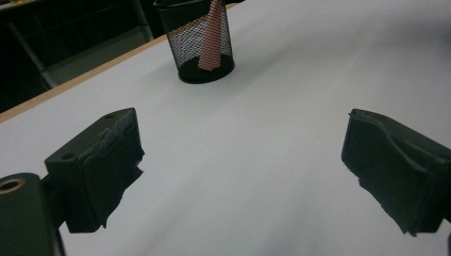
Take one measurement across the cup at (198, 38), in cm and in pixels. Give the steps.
True size ~ 7.5 cm
Edges: (169, 43), (228, 34)
Apparent size = sqrt((228 - 169)**2 + (43 - 34)**2) = 60 px
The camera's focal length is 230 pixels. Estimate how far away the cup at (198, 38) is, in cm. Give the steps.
Depth = focal length * true size / apparent size = 230 * 7.5 / 60 = 28.8 cm
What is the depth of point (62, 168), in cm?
6.3
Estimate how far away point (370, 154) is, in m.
0.081
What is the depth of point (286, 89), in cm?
27.3
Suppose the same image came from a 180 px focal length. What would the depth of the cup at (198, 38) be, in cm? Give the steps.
Depth = focal length * true size / apparent size = 180 * 7.5 / 60 = 22.5 cm
